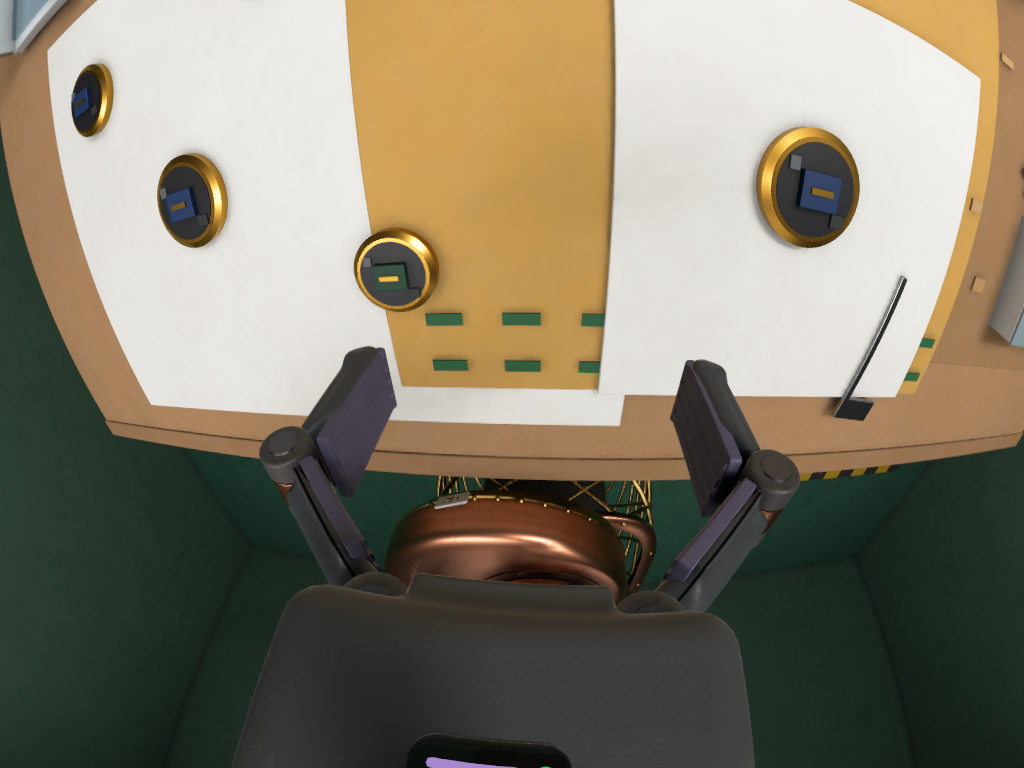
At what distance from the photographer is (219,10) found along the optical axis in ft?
0.642

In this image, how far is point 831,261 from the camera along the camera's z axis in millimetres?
292

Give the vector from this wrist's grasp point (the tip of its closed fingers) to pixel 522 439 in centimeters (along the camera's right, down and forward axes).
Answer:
(0.5, 6.3, 32.8)

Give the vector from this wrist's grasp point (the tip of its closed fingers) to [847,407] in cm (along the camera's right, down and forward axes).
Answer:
(38.5, 2.8, 24.2)

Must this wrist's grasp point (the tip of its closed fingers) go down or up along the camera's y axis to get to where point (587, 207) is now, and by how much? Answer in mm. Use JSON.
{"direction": "up", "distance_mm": 137}

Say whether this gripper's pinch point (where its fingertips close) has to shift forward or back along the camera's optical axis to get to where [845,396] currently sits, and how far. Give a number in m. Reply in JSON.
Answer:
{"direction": "forward", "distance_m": 0.234}

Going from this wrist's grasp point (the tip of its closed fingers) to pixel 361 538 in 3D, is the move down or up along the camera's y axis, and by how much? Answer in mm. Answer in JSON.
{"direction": "down", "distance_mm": 32}

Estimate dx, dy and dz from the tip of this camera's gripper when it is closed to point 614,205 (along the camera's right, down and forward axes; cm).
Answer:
(7.2, -13.6, 15.8)

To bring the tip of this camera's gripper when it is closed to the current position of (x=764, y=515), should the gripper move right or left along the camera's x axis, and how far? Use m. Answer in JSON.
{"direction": "right", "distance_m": 0.054}

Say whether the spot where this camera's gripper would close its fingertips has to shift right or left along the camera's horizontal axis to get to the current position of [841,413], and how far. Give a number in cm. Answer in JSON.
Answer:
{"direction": "right", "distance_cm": 38.0}

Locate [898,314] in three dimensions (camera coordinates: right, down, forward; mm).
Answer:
(414, -74, 308)

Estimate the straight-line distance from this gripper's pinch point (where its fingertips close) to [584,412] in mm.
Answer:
304

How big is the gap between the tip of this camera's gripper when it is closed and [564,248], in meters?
0.222

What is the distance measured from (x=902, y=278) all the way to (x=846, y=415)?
0.178 meters

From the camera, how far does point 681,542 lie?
180.9 centimetres

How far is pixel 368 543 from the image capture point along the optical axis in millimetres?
2020

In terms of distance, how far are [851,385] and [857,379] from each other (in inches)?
0.40

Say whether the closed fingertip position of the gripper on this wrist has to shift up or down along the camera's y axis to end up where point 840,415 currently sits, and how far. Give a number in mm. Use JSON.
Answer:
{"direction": "down", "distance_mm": 38}

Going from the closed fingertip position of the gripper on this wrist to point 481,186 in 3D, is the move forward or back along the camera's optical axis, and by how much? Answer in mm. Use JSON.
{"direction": "forward", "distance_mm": 164}
